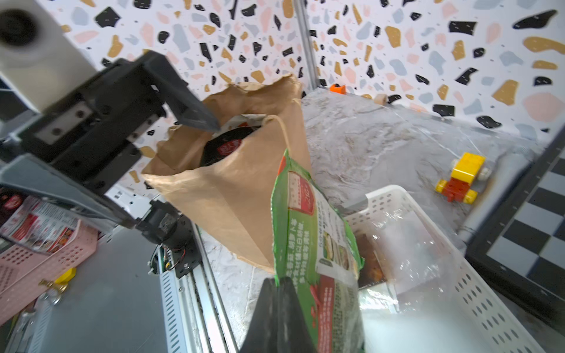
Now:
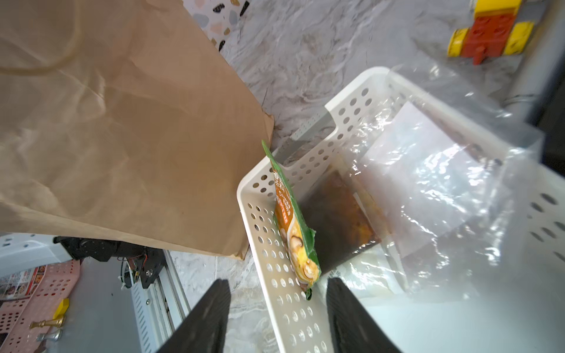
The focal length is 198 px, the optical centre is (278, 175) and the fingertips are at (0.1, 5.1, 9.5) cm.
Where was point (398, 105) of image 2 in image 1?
[406, 210]
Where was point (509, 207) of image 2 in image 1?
[451, 277]
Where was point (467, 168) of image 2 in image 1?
[435, 253]
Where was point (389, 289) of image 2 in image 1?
[388, 310]
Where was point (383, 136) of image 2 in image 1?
[396, 223]
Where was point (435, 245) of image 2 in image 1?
[415, 289]
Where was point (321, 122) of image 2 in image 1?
[361, 203]
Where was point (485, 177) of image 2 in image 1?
[443, 259]
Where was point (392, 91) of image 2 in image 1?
[405, 201]
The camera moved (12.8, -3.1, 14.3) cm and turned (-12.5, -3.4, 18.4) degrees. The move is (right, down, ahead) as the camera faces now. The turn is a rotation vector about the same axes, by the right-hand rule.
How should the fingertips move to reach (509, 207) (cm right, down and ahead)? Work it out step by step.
Match in image 1: (451, 277)
Lens distortion: small, but non-square pixels can throw off triangulation
Depth: about 11.7 cm
Right of the camera = (x - centre x) * depth / focal length = (509 - 278) * 11.7 / 198 = 13.6 cm
Down from the camera = (y - centre y) * depth / focal length = (207 - 175) * 11.7 / 198 = 1.9 cm
Offset = (right, down, depth) - fingertips = (13.6, 1.9, 11.7) - (0.1, 5.1, 9.5) = (13.5, -3.2, 2.2) cm
If I closed now, would that point be between the fingertips? no
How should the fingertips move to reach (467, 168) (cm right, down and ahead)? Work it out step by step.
Match in image 1: (435, 253)
Lens distortion: small, but non-square pixels can throw off triangulation
Depth: about 13.3 cm
Right of the camera = (x - centre x) * depth / focal length = (467 - 278) * 13.3 / 198 = 12.7 cm
Down from the camera = (y - centre y) * depth / focal length = (168 - 175) * 13.3 / 198 = -0.5 cm
Offset = (right, down, depth) - fingertips = (12.7, -0.5, 13.3) - (0.1, 5.1, 9.5) = (12.6, -5.6, 3.8) cm
If I closed now, would that point be between the fingertips? no
